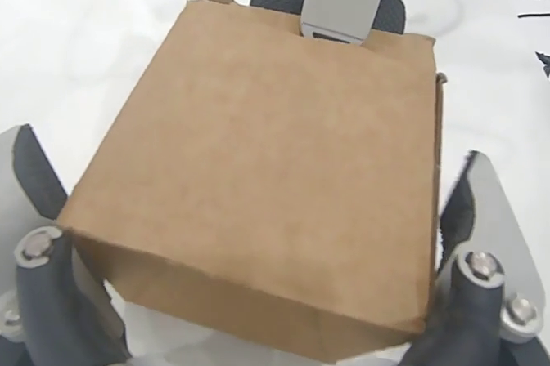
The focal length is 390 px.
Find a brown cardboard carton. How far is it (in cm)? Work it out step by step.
Pixel: (274, 178)
Opposite edges: (103, 139), (437, 212)
Apparent size = √((437 − 103)² + (212 − 139)²) = 342 px
Actual size ≈ 8.2 cm
Depth = focal length × actual size / apparent size = 390 × 8.2 / 342 = 9.4 cm
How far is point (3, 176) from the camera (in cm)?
8.2
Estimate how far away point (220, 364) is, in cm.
13.9
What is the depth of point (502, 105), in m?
0.232
